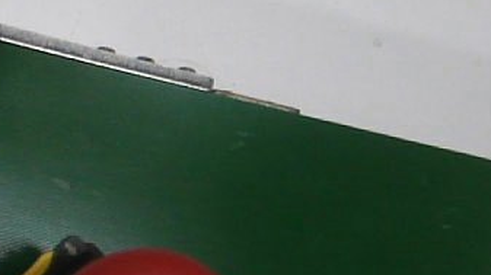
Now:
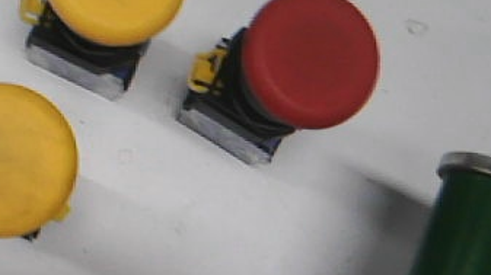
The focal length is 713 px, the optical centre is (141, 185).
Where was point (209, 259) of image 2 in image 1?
out of view
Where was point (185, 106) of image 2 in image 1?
out of view
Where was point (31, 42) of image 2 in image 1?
out of view
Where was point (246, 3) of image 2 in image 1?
out of view
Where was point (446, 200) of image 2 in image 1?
out of view
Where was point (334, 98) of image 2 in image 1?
out of view
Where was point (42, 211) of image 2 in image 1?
out of view
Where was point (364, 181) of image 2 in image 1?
out of view
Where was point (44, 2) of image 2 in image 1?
out of view
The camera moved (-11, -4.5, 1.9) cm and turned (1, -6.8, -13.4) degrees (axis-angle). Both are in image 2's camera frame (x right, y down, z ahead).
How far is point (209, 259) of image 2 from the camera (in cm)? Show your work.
Match in image 1: out of view, so can't triangulate
Depth by eye ≈ 25.8 cm
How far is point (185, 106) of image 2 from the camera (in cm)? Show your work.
Match in image 1: out of view, so can't triangulate
Depth by eye ≈ 24.4 cm
